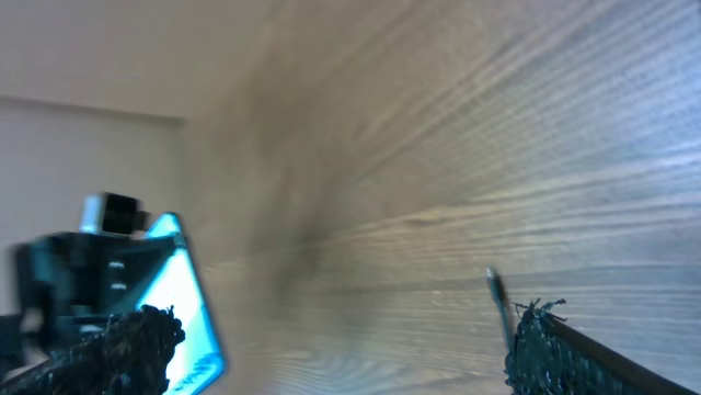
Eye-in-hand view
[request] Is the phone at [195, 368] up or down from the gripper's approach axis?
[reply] down
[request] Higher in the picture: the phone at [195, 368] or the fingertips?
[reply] the fingertips
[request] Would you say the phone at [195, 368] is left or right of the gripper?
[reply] left
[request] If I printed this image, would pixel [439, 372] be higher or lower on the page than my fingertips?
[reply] lower
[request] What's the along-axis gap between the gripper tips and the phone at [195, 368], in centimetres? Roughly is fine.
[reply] ~11 centimetres
